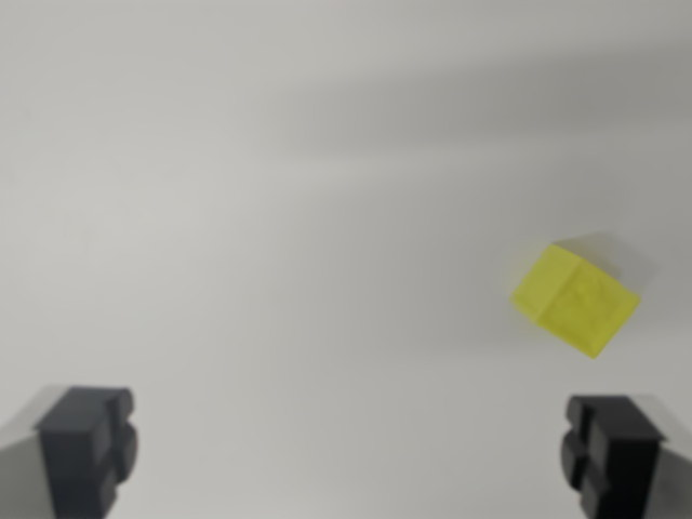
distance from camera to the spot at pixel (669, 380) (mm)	451
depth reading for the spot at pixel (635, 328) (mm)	439
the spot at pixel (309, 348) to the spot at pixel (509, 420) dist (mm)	177
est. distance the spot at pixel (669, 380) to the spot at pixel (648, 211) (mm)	144
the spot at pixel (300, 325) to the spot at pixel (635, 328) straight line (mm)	266
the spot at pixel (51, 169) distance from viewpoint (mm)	396
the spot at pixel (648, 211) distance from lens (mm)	416
